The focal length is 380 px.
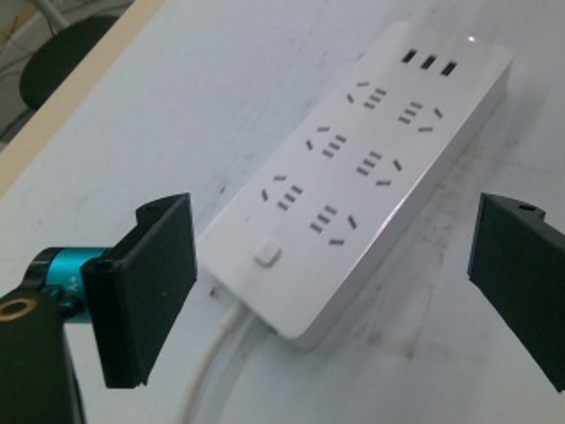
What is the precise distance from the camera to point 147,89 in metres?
0.369

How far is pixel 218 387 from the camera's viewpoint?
20.9 centimetres

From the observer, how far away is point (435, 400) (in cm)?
17.5

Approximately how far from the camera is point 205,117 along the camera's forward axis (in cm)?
32.4

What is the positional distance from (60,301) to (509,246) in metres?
0.100

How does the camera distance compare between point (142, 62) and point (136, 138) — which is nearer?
point (136, 138)

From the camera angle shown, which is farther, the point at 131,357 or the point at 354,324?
the point at 354,324

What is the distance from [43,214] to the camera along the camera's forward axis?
1.067 feet

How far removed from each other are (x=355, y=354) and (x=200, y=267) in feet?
0.370

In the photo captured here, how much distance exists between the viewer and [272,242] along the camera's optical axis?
0.685ft

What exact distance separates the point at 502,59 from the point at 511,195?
0.273 feet

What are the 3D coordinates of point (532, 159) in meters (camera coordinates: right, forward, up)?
(0.147, 0.219, 0.031)

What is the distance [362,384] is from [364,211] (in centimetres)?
8.7

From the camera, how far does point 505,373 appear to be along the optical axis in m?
0.172

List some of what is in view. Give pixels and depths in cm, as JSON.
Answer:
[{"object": "white plastic rectangular power strip", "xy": [357, 168], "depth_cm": 21.7}]

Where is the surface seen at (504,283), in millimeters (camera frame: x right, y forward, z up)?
(55, 92, -18)

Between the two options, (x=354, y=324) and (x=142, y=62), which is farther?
(x=142, y=62)

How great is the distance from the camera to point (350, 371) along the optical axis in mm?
193
